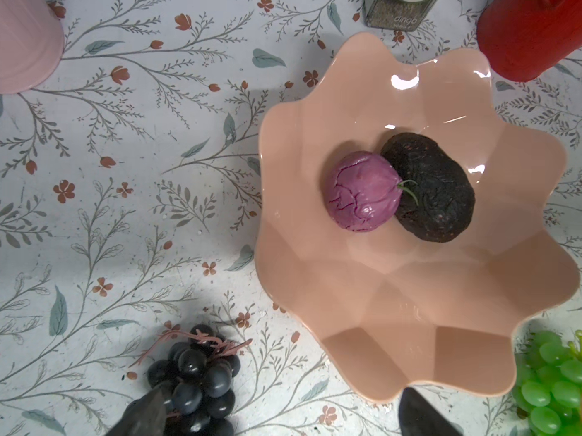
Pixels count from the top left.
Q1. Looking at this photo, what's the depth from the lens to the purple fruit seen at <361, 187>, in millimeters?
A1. 201

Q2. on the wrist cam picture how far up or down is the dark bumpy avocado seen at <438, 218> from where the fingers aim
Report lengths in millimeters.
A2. up: 10

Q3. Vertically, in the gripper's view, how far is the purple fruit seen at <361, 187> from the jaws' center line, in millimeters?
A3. up: 33

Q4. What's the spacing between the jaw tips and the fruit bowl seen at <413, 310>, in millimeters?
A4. 185

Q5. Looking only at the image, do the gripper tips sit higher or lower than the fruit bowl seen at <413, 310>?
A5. lower

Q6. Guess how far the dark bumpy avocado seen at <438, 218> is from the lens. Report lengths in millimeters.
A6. 211

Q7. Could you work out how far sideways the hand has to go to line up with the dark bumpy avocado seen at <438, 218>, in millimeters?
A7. right: 123

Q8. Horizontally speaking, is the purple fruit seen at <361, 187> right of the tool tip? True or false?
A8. true

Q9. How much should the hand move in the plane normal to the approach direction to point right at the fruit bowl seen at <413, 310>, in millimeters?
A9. right: 117, then down: 65

